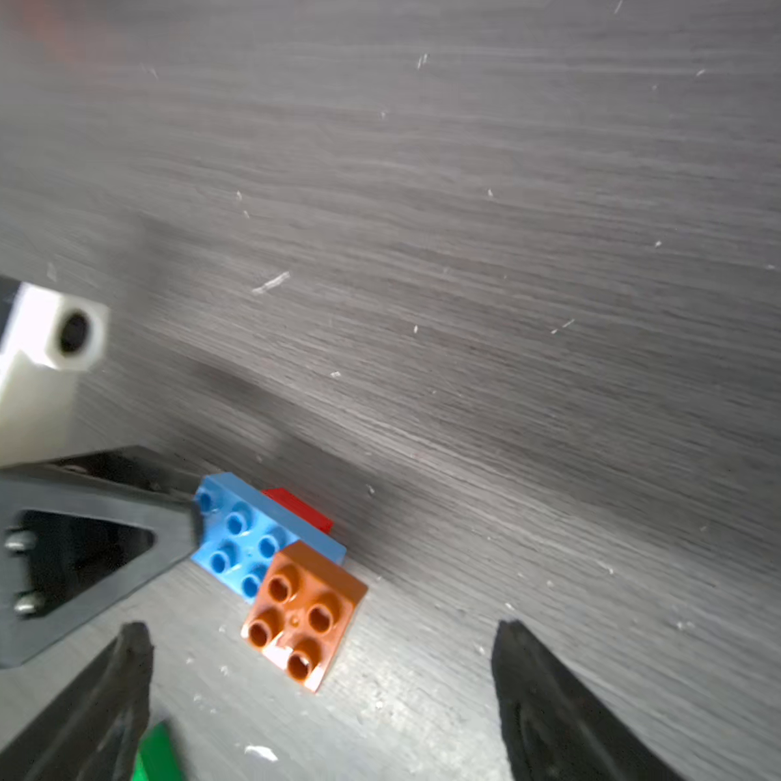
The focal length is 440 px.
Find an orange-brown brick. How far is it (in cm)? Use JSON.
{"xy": [303, 616], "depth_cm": 14.4}
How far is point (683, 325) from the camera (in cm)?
15.5
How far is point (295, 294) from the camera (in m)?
0.225
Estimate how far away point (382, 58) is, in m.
0.221
